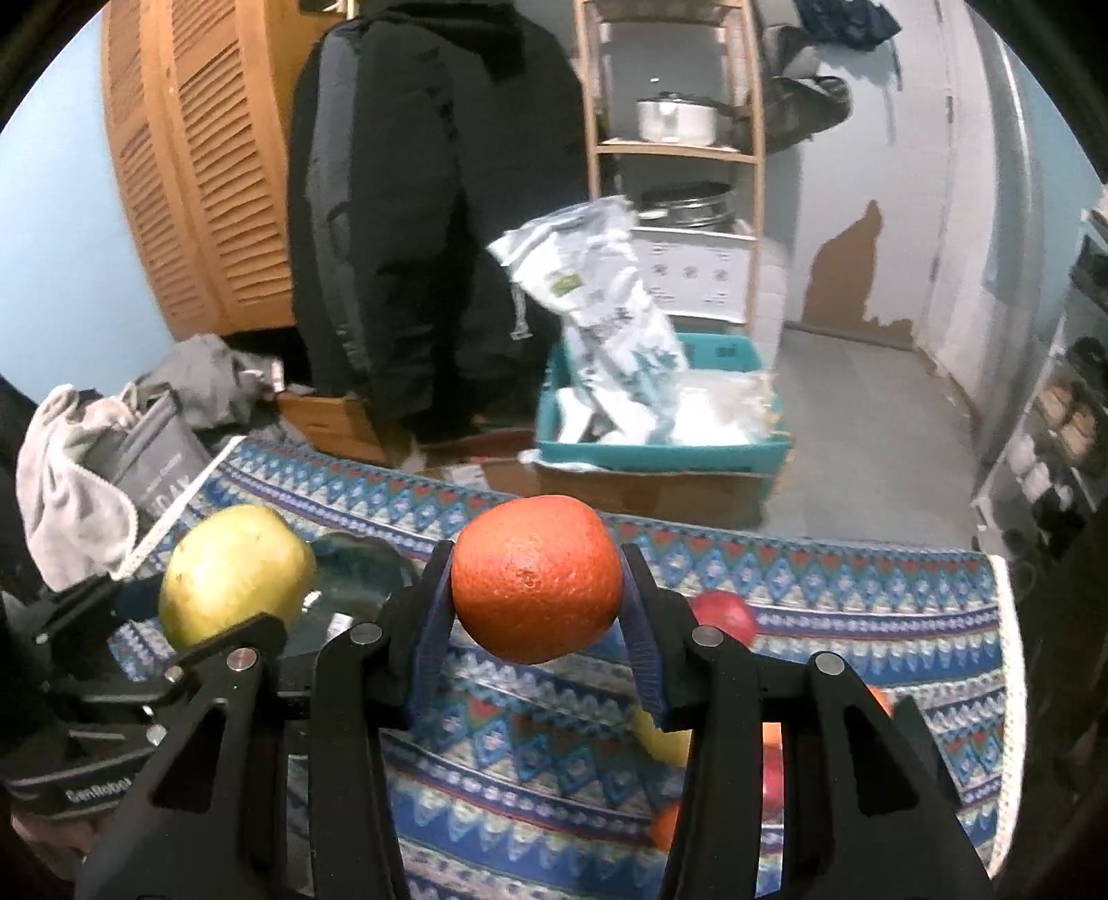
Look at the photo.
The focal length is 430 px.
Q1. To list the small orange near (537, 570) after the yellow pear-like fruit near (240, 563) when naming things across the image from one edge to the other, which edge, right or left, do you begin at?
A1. left

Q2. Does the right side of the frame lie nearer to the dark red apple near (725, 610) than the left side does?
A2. yes

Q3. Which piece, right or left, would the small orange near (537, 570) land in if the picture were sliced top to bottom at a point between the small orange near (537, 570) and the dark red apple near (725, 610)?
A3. left

